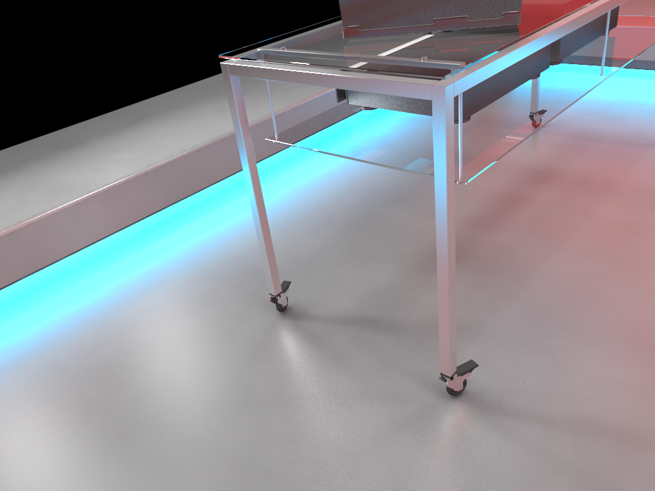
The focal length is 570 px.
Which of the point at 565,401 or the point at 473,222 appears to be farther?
the point at 473,222

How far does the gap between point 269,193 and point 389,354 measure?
1053 mm

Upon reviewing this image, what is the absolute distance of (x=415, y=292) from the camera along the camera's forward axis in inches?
61.7

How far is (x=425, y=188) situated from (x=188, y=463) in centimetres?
132

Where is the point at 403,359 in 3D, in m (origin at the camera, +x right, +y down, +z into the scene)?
(0.18, 0.27, 1.35)

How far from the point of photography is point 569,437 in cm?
111

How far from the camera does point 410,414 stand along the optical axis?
3.94 feet

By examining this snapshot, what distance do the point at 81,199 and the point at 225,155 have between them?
0.56 m

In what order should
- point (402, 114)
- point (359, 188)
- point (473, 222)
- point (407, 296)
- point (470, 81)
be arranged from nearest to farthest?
point (470, 81), point (402, 114), point (407, 296), point (473, 222), point (359, 188)

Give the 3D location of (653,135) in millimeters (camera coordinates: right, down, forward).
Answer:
(1283, -432, 2261)

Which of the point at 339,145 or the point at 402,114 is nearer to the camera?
the point at 339,145

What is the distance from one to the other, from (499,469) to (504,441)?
7 centimetres

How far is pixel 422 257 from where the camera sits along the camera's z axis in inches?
67.4

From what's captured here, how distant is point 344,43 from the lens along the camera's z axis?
1.15 meters

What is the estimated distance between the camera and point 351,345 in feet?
4.63

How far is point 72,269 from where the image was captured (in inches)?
75.3

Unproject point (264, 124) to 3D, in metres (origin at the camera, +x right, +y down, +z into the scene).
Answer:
(-0.25, -0.47, 2.24)

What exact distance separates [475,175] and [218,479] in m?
0.76

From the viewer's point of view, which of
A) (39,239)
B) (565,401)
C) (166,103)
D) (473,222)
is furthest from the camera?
(166,103)

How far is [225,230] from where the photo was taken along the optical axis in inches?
79.4

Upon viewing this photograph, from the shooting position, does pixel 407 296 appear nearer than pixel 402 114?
No

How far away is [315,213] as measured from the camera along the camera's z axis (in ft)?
6.70

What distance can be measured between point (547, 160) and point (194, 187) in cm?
132
